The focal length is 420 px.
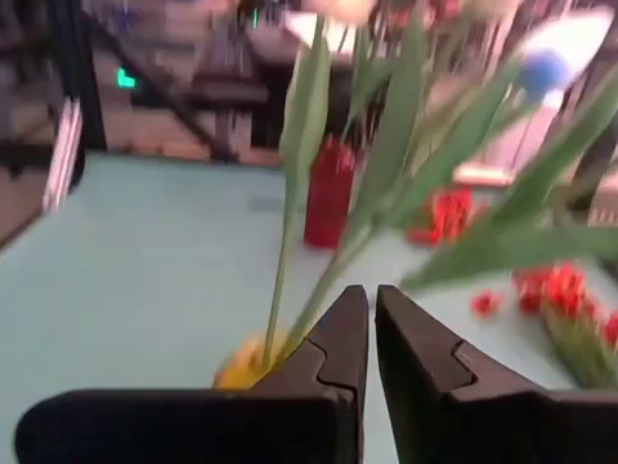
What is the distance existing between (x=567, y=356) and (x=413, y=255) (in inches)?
8.18

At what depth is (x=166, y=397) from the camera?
3.6 centimetres

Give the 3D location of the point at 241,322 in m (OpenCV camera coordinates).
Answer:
(-0.065, 0.088, 0.410)

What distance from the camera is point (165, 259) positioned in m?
0.48

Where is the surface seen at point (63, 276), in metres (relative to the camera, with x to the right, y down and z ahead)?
(-0.255, 0.046, 0.447)

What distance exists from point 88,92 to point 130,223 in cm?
20.3

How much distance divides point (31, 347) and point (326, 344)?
1.265ft

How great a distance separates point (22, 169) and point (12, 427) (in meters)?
0.47

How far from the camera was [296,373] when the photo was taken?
0.06 metres

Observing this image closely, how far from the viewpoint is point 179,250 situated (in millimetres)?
502

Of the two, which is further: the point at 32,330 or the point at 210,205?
the point at 210,205

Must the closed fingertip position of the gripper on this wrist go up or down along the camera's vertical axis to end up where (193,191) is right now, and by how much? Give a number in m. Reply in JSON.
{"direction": "up", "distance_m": 0.079}

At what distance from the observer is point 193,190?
63.5 cm

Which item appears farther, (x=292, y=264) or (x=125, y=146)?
(x=125, y=146)

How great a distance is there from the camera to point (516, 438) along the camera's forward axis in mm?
37

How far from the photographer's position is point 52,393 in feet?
1.08

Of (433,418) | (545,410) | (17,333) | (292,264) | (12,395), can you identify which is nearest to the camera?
(545,410)

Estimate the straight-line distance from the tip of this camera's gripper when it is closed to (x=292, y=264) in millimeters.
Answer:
391

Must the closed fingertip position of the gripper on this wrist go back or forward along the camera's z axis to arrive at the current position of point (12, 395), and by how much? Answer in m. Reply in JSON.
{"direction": "forward", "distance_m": 0.217}

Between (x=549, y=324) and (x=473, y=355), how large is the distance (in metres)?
0.41

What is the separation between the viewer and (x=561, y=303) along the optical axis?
412 millimetres

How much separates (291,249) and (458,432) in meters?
0.47

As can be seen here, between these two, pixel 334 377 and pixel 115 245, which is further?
pixel 115 245

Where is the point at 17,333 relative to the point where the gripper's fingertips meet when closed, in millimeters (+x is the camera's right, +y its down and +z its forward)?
(-272, 70, 269)

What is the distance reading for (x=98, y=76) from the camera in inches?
24.08

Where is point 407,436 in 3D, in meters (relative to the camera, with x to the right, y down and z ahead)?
(0.017, 0.036, 0.072)

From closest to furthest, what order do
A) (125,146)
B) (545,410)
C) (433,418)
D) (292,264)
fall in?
(545,410) → (433,418) → (292,264) → (125,146)
